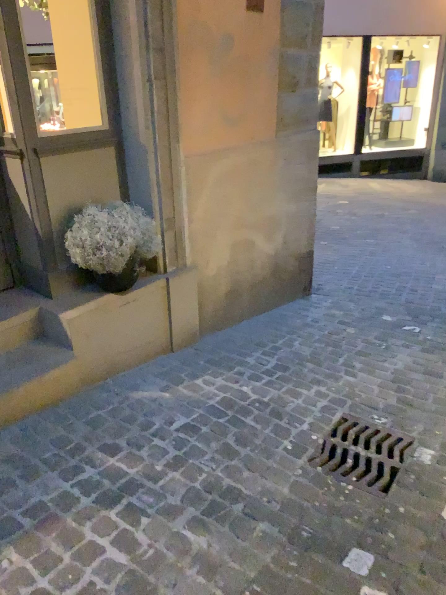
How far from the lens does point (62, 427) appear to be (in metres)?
2.23

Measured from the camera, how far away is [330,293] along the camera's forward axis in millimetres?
4391

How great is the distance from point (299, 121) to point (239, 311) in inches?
57.1

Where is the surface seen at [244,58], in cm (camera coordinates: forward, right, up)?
(293, 13, 138)

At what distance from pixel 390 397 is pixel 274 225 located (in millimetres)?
1517

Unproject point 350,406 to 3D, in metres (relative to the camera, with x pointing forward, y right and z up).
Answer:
(2.63, 0.69, -0.62)

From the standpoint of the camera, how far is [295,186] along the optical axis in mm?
3740

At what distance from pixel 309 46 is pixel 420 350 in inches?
88.5

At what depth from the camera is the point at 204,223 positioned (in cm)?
303

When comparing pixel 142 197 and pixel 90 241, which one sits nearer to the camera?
pixel 90 241

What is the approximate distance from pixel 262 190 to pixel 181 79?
1.04 meters

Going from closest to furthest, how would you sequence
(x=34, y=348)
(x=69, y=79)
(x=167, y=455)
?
(x=167, y=455) → (x=34, y=348) → (x=69, y=79)

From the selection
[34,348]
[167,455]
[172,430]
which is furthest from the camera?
[34,348]

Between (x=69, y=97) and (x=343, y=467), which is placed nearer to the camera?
(x=343, y=467)

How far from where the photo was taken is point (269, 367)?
9.74 feet

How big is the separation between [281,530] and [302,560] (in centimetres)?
15

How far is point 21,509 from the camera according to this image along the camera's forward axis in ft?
5.81

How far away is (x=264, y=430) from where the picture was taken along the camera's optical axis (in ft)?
7.77

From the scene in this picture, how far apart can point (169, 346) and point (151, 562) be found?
1513 mm

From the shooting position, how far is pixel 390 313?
156 inches

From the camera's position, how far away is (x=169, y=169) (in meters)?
2.69

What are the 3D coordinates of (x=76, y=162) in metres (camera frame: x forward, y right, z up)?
(2.50, -0.74, 0.65)

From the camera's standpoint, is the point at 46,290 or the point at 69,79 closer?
the point at 46,290
